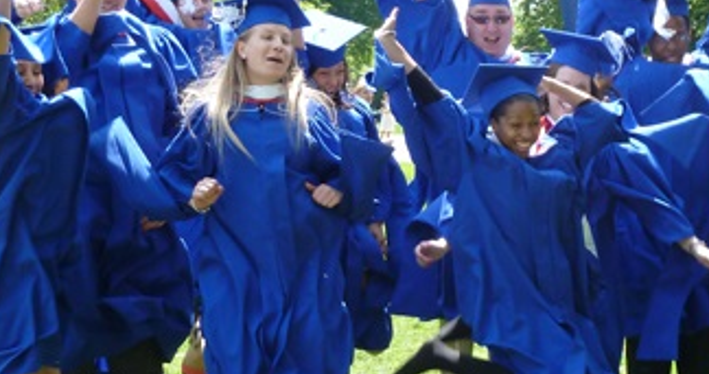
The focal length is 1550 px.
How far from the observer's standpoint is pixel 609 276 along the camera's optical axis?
240 inches

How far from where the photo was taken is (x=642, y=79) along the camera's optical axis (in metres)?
7.01

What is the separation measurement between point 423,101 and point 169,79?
54.7 inches

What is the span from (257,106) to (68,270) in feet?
2.97

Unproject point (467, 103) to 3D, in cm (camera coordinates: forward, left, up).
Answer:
(582, -42, 31)

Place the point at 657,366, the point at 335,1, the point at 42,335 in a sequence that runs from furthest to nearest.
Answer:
the point at 335,1
the point at 657,366
the point at 42,335

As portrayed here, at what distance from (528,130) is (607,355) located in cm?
95

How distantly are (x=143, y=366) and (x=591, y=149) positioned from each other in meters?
1.97

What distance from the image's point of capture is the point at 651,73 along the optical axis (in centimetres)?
699

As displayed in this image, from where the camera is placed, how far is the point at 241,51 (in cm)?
581

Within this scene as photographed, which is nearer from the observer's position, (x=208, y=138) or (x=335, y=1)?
(x=208, y=138)

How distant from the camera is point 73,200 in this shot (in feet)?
17.3

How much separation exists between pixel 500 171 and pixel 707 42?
77.3 inches

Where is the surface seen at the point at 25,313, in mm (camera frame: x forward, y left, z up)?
(5081, 1066, -412)

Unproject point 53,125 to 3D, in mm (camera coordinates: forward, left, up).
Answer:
(5171, 987, 200)

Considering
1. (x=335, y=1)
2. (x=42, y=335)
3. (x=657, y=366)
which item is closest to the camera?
(x=42, y=335)

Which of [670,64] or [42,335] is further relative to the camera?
[670,64]

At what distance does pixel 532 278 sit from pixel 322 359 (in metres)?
0.81

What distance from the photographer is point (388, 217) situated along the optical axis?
6.78 metres

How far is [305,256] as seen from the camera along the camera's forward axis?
5.65 m

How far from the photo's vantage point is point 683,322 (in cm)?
632

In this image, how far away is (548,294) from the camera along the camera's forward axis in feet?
18.3

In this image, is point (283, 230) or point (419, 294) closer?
point (283, 230)
